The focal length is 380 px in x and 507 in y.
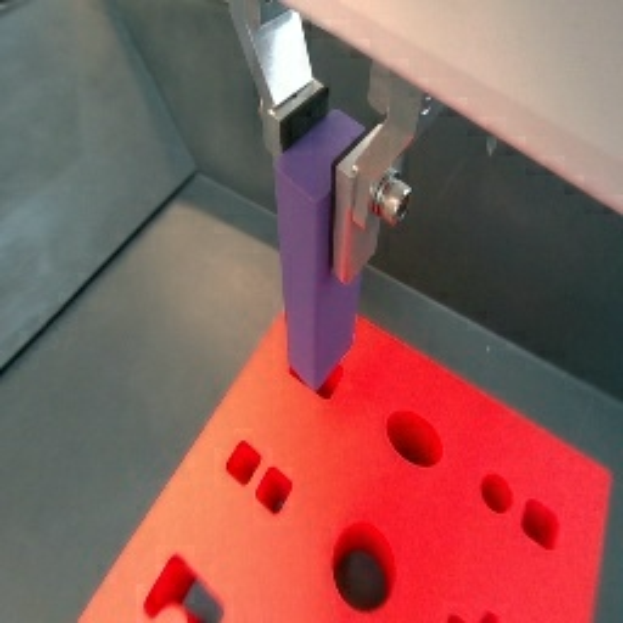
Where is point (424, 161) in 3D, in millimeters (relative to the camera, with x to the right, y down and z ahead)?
(100, -94, 316)

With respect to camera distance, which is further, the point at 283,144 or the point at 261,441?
the point at 261,441

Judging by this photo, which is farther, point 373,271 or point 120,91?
point 120,91

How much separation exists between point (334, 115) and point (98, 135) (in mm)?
378

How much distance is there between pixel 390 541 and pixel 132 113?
431 mm

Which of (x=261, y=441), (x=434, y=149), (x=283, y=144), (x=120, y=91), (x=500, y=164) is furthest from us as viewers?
(x=120, y=91)

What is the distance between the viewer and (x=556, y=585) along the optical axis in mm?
203

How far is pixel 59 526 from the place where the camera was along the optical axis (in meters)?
0.28

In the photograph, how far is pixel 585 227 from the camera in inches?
10.60

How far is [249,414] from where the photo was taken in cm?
26.1

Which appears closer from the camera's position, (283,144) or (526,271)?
(283,144)

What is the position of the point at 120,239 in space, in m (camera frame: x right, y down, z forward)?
(-0.204, -0.059, 0.418)

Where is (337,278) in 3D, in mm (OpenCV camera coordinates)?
(14, -10, 159)

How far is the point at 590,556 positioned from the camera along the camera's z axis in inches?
8.20

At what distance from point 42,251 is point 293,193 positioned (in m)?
0.35

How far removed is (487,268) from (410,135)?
253mm

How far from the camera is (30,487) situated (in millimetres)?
296

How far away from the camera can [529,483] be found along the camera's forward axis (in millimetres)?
229

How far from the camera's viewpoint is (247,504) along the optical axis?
232mm

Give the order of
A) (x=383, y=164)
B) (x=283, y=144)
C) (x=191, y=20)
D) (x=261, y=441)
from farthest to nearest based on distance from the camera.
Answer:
(x=191, y=20)
(x=261, y=441)
(x=283, y=144)
(x=383, y=164)

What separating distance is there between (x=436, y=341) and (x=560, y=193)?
0.13 metres

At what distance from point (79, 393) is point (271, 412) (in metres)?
0.19

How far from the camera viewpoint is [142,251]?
1.363ft
